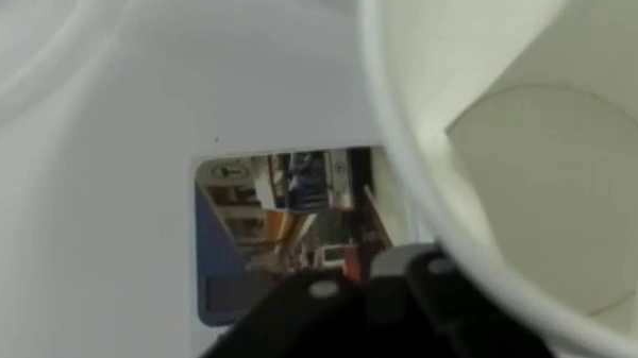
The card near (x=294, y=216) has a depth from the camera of 18.8 cm.
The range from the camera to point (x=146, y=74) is 20.0 cm.
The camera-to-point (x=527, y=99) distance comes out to 18.0 cm.
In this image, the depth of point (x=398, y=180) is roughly 19.1 cm.
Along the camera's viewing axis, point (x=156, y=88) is 19.9 cm out.
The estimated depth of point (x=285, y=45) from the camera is 20.1 cm.
